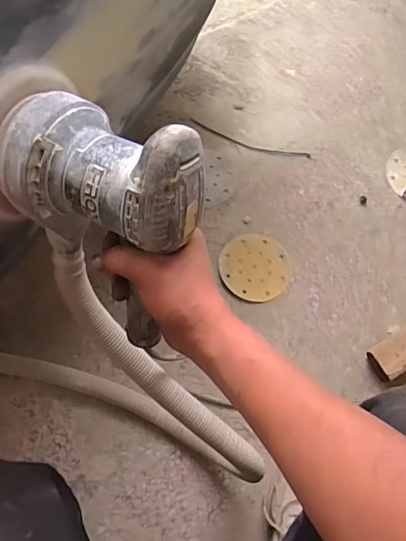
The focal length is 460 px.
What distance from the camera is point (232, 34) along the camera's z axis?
1.162 metres

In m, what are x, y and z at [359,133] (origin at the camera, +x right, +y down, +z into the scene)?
(0.365, -0.321, 1.067)

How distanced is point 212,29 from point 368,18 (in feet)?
1.334

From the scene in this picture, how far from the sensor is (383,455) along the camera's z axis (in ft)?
1.034

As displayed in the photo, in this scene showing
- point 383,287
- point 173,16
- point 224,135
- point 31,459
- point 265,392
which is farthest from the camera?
point 224,135

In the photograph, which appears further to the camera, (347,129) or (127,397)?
(347,129)

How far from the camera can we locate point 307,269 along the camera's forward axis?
93.6cm

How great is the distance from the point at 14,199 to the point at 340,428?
31.2 centimetres

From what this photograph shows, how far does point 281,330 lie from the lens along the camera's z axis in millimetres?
886

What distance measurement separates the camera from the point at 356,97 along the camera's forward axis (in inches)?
43.47

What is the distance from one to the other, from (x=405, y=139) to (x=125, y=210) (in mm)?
914

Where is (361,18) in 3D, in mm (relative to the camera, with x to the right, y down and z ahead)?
(411, -652, 1180)

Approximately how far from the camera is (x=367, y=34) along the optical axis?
1.161m

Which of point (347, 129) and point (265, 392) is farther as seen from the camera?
point (347, 129)

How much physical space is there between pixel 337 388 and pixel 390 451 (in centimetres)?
56.5

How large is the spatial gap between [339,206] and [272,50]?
45.8 cm

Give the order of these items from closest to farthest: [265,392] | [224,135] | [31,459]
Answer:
[265,392] → [31,459] → [224,135]

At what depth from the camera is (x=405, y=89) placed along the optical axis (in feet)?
3.622

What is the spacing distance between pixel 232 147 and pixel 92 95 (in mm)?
580

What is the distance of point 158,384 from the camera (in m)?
0.544

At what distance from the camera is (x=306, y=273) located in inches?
36.74

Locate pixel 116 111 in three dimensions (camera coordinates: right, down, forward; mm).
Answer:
(-107, -197, 561)
